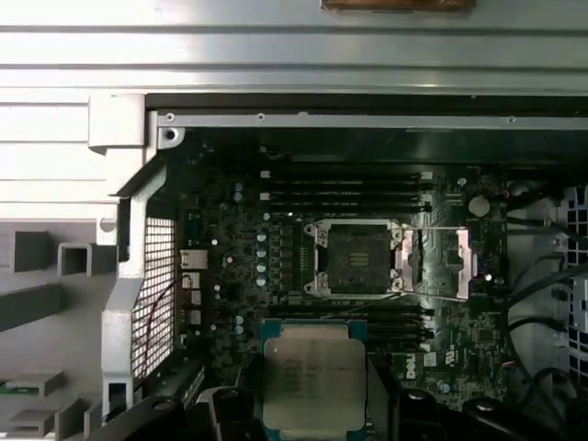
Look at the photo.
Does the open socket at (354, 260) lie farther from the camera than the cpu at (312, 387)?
yes
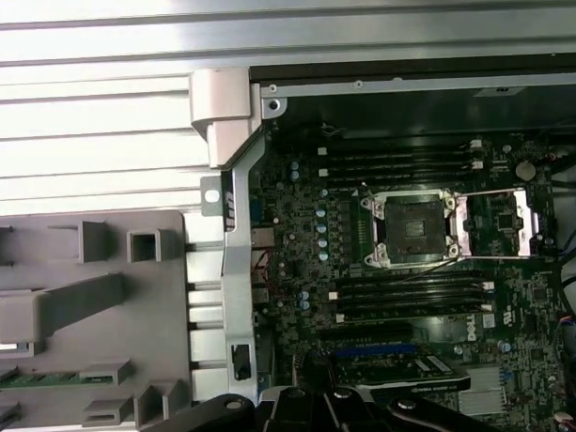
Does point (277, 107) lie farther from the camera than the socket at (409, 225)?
no
